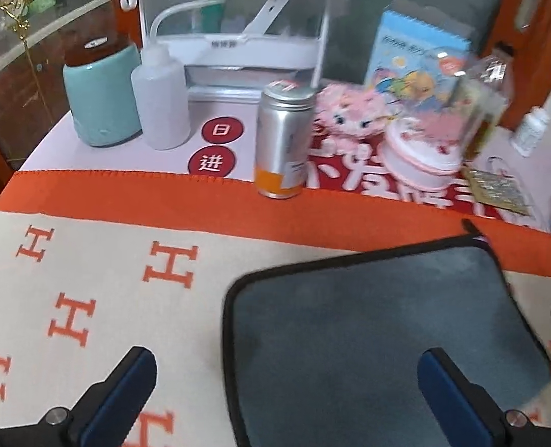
### From the viewpoint of this shot, is the folded grey towel @ (377,365) under 100 millimeters away? Answer yes or no.
No

### From the viewpoint of this shot, is the desk @ (82,274) under 400 millimeters away? Answer yes or no.
Yes

### From the viewpoint of this shot, is the spot at pixel (450,326) under 120 millimeters away? Answer yes or no.
No

### From the viewpoint of this shot, is the spot at pixel (328,386) under 300 millimeters away? Answer yes or no.
Yes

### From the viewpoint of this shot, is the spot at pixel (205,376) under 300 millimeters away? Answer yes or no.
Yes

### From the viewpoint of this shot, is the spot at pixel (167,365) under 100 millimeters away? Answer yes or no.
No

### How far away does the spot at pixel (518,374) sit from the point where this was shot?
194 millimeters

